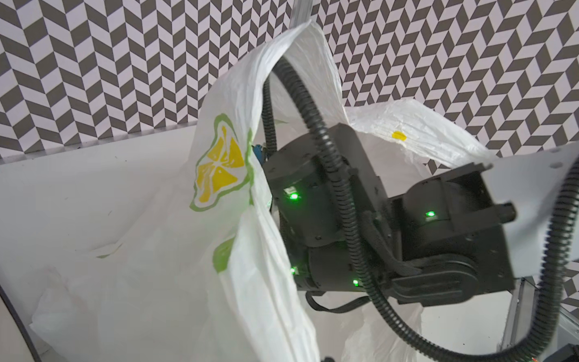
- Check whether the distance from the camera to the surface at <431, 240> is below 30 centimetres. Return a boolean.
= True
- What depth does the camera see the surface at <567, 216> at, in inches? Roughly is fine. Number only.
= 4
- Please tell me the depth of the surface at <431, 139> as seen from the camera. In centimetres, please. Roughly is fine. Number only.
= 20
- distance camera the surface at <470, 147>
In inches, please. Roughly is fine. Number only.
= 8
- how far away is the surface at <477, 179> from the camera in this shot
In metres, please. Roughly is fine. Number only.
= 0.16
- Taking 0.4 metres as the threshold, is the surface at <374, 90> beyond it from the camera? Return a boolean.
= True
